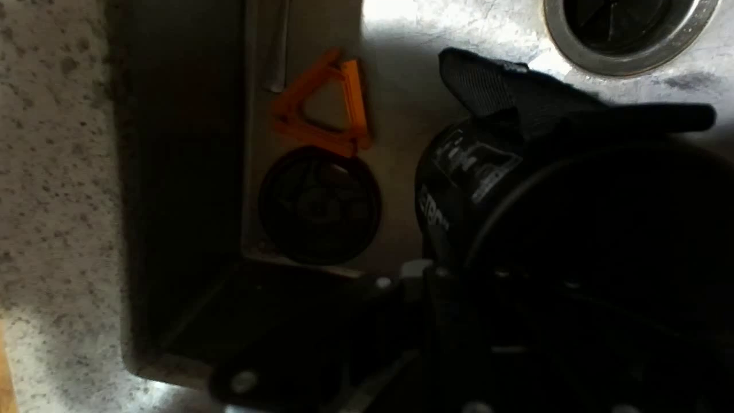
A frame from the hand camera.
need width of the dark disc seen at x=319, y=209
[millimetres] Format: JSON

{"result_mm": 108}

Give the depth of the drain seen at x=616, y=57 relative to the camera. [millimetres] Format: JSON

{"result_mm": 308}

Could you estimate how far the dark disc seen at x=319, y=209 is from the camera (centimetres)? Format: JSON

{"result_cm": 36.5}

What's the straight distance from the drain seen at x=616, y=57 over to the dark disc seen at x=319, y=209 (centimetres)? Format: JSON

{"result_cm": 25.7}

